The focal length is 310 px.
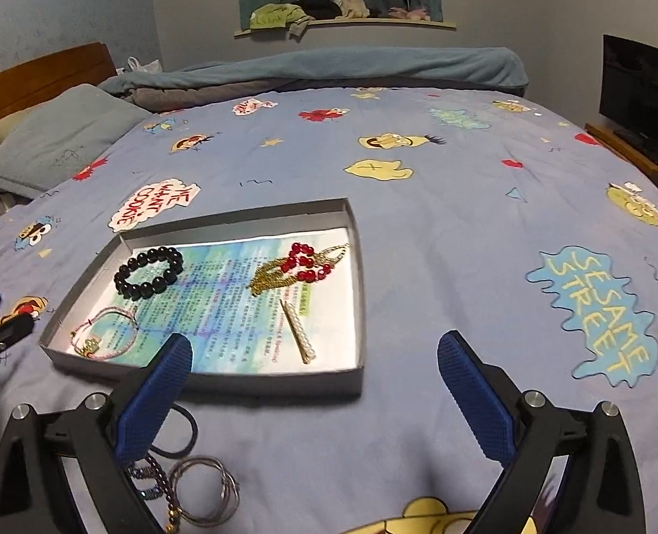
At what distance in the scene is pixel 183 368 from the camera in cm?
9.8

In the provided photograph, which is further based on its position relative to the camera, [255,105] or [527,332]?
[255,105]

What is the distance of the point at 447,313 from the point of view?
223 mm

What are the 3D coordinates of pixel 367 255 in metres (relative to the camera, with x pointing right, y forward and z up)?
(0.036, 0.288, 0.011)

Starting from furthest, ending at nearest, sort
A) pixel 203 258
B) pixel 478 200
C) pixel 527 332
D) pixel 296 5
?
pixel 296 5
pixel 478 200
pixel 203 258
pixel 527 332

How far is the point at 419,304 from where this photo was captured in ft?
0.77

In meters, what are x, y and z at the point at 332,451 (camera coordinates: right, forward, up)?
(0.004, 0.155, -0.107)

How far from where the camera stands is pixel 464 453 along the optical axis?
14.1 centimetres

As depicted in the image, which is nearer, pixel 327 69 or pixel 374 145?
pixel 374 145

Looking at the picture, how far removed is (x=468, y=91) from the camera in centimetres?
89.1

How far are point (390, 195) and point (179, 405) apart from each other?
12.66 inches

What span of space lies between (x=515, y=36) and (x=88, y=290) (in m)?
2.75

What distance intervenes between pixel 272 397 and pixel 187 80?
1.29 metres

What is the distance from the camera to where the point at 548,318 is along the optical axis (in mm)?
204

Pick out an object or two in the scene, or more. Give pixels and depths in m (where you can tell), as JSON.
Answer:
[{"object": "dark bead chain", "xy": [161, 478]}, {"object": "black bead bracelet", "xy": [156, 280]}, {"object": "black hair tie", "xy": [192, 423]}, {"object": "pearl hair pin", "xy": [297, 331], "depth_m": 0.227}, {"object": "pink cord bracelet", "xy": [90, 347]}, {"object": "shallow grey box", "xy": [240, 381], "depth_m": 0.167}]

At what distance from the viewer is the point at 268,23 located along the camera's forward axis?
1624mm

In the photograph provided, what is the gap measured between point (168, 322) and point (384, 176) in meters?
0.33

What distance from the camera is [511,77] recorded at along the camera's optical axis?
851mm
